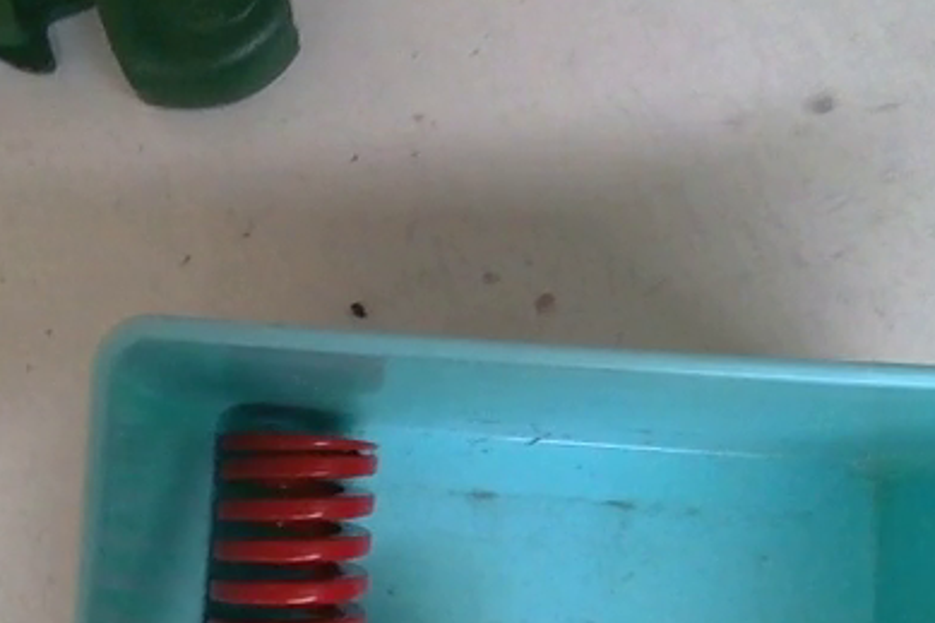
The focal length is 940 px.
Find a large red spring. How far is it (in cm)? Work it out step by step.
Position in the image: (282, 614)
Endpoints: (210, 573), (363, 586)
Size in the image = √((363 - 210)² + (586 - 573)²) = 154 px
Physical size ≈ 2.7 cm
Depth = focal length · physical size / size in the image = 940 · 2.7 / 154 = 16.5 cm
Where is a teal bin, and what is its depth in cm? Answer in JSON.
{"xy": [832, 566], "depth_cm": 18.2}
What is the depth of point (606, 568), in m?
0.18
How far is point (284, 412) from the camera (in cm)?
17.3
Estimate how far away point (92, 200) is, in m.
0.20
